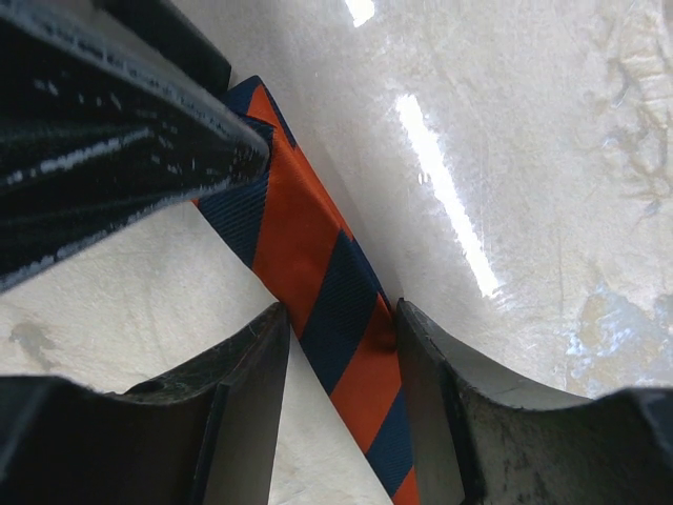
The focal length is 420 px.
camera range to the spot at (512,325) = 154 millimetres
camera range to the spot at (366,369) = 147 millimetres
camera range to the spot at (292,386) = 164 millimetres
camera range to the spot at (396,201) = 138 millimetres
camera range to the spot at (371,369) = 147 millimetres
